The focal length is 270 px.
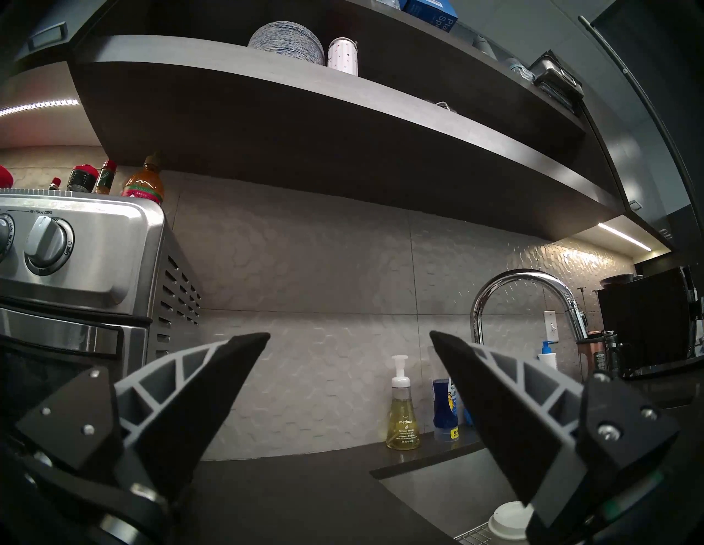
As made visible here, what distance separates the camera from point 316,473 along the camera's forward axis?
0.43 metres

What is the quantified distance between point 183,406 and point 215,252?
56.9cm

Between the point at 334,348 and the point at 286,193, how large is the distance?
0.40 m

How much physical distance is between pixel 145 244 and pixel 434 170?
1.942 ft

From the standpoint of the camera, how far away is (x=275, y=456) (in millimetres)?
508

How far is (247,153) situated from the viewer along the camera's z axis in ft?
1.75

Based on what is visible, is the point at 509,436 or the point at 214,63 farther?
the point at 214,63

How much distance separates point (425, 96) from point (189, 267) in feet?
2.87

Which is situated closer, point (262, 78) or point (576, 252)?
point (262, 78)

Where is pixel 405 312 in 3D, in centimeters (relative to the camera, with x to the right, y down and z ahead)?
(15.4, 12.4, 71.1)

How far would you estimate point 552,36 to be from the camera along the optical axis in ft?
4.59

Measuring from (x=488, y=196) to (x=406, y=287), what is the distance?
1.149 ft

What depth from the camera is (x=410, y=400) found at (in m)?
0.59

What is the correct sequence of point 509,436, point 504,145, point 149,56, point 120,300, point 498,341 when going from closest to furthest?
point 509,436 → point 120,300 → point 149,56 → point 504,145 → point 498,341

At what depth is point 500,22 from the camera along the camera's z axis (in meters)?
1.40

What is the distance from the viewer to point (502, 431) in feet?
0.23

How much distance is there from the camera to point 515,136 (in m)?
0.99

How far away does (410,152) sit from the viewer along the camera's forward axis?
1.827 ft

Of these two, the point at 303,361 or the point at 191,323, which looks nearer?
the point at 191,323

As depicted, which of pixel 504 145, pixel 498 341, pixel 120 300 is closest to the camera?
pixel 120 300

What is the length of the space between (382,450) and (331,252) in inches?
18.56

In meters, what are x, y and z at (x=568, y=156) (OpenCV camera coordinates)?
(0.970, -0.485, 1.020)

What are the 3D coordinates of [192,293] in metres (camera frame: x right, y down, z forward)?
(-0.231, 0.040, 0.378)
